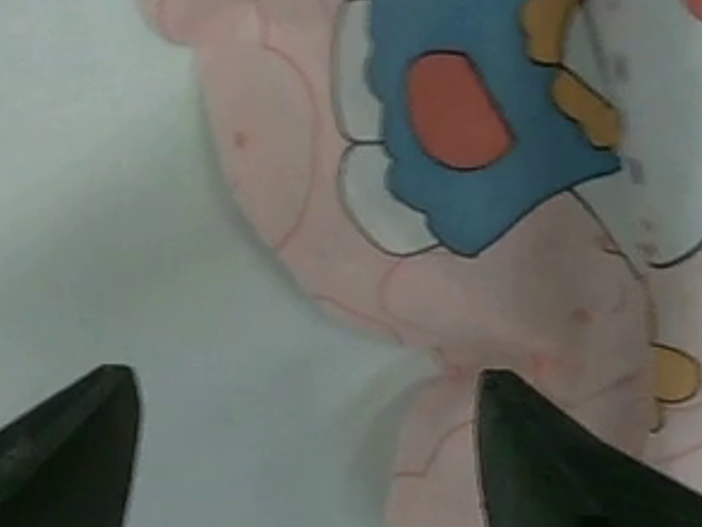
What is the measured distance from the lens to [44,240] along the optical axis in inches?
9.76

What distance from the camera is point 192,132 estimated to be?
0.23 metres

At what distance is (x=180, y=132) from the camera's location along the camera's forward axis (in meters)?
0.23

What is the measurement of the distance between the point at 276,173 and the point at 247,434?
0.240ft

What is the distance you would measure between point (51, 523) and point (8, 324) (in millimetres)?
161

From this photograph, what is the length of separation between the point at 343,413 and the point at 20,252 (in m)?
0.10

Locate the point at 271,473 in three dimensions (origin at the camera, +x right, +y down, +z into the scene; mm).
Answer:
(-21, 57, 253)

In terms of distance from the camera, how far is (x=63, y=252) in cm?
24.8

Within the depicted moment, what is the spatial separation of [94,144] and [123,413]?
11.7cm

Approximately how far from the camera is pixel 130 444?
0.15m

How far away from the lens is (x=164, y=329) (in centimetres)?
24.8

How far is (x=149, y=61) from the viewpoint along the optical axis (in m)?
0.23

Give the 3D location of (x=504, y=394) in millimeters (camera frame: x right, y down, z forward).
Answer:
(21, 18, 127)

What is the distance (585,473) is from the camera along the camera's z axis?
0.10 meters

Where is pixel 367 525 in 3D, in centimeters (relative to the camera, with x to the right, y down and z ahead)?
(0.4, 7.1, 25.2)

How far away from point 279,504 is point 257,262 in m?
0.07

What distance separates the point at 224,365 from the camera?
0.813 ft
